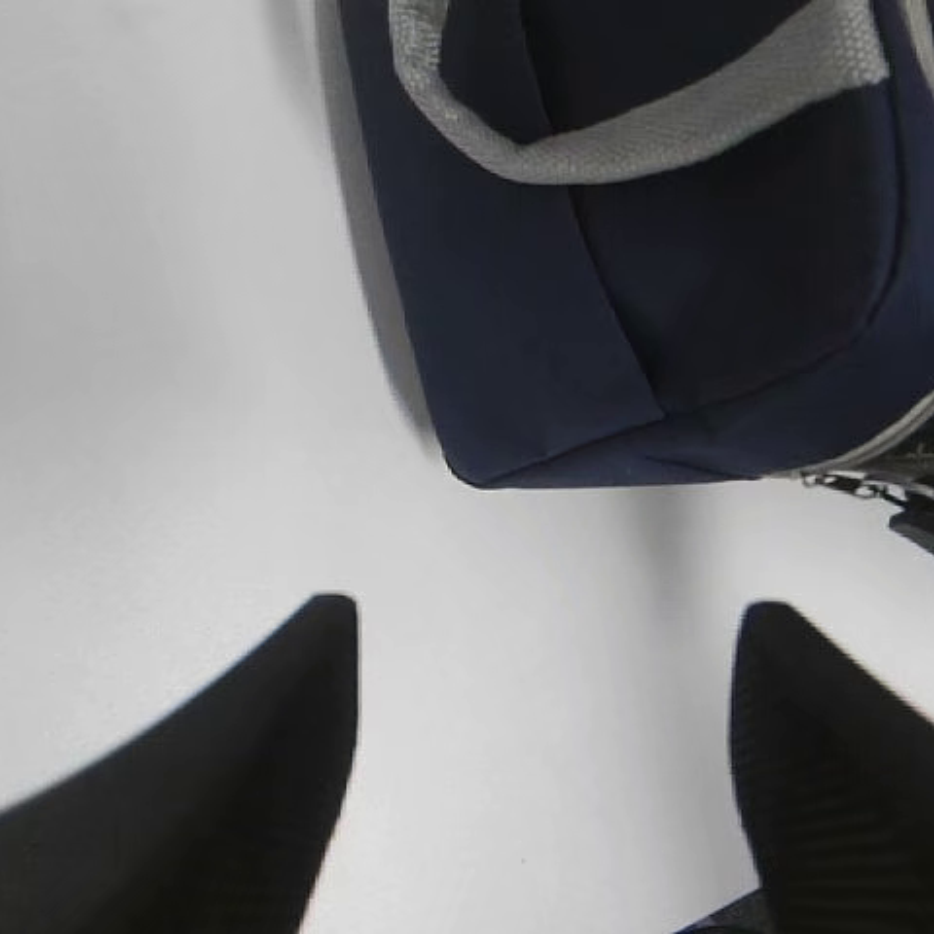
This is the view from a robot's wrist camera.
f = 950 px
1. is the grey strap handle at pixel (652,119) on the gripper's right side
yes
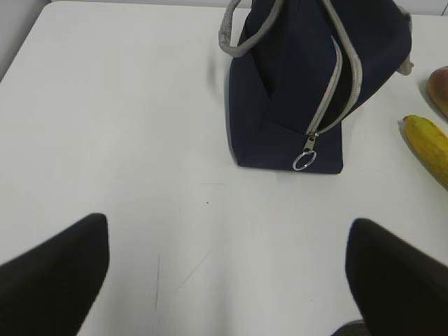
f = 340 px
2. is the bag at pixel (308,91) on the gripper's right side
yes
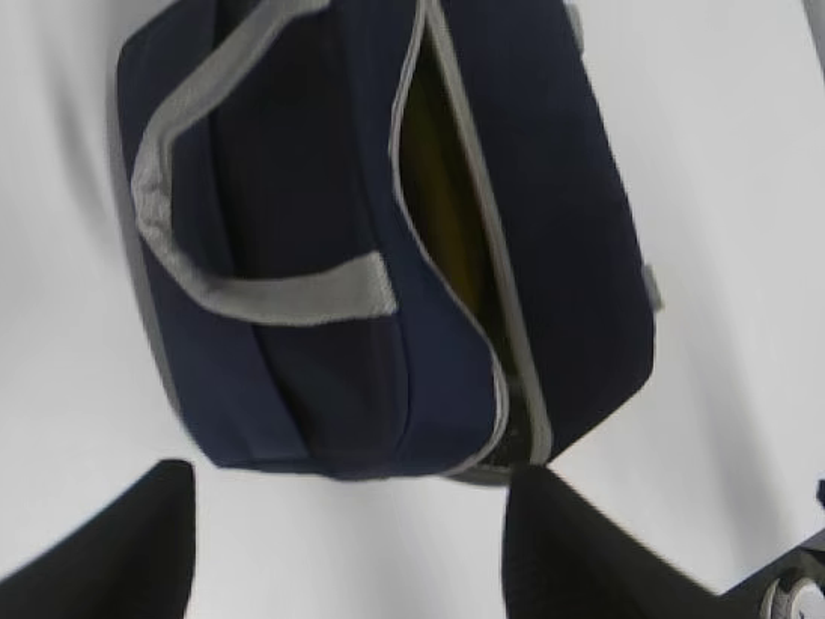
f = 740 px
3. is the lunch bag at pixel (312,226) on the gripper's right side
no
